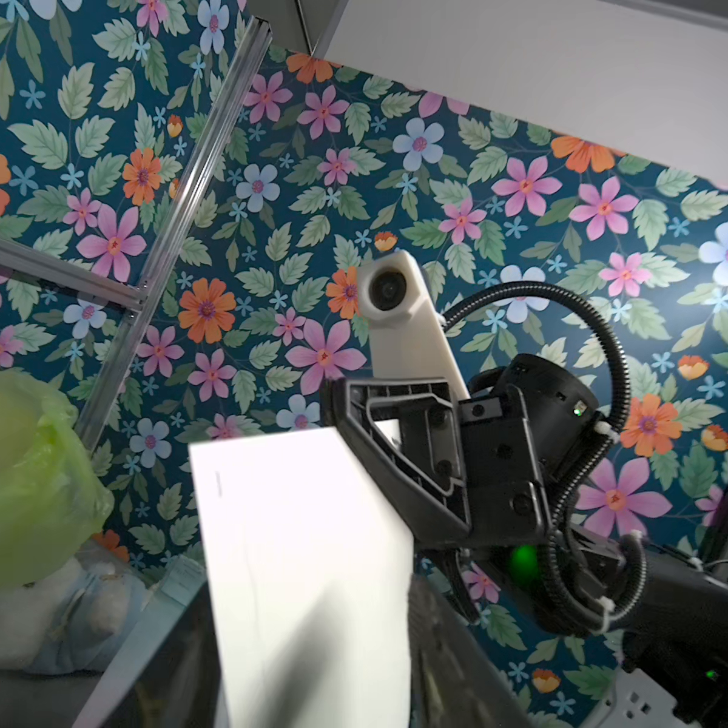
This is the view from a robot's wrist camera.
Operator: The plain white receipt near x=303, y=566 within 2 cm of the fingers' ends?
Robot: yes
